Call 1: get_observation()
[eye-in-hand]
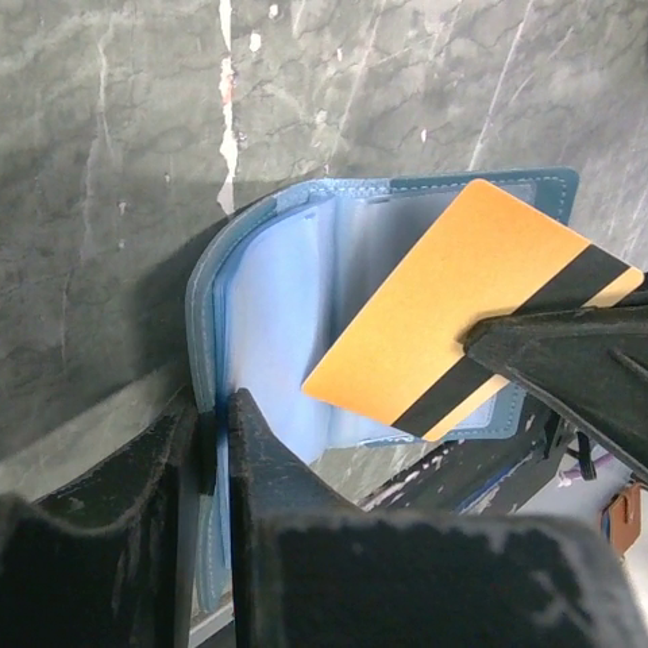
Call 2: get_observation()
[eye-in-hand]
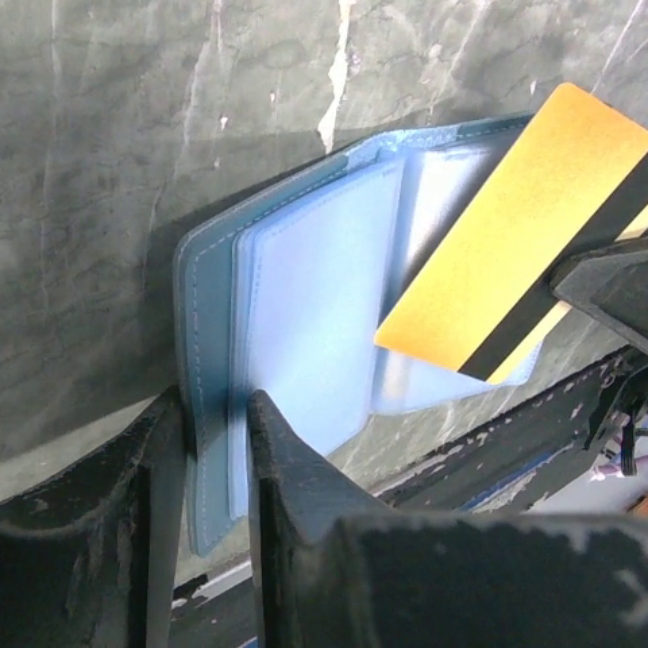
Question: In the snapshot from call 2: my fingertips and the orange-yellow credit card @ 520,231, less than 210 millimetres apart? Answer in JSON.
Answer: {"estimate": true}

